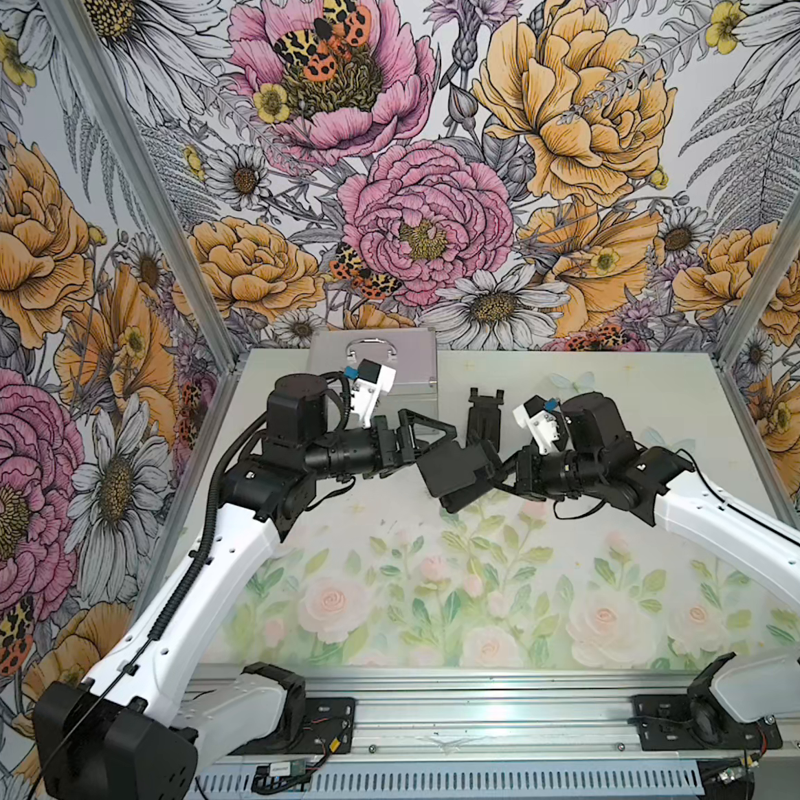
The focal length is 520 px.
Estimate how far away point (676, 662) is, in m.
0.82
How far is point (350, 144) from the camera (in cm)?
90.3
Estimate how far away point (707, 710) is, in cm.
66.1
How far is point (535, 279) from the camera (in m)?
1.12
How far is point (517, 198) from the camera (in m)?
0.98
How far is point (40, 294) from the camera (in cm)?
70.9
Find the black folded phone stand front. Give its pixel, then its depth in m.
(484, 420), 1.029 m
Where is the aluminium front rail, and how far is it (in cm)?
(228, 708), 55.0 cm
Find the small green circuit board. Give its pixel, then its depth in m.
(293, 771), 0.715 m
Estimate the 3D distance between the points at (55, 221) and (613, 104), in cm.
86.5
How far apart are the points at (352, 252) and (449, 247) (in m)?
0.20
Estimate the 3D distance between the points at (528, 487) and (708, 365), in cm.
77.6
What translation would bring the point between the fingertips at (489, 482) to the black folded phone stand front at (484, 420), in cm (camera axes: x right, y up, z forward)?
0.5, 8.5, 24.2
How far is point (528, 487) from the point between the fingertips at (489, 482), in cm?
11.0
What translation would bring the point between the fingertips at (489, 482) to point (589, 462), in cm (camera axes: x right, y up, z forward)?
12.0, 4.3, -11.7
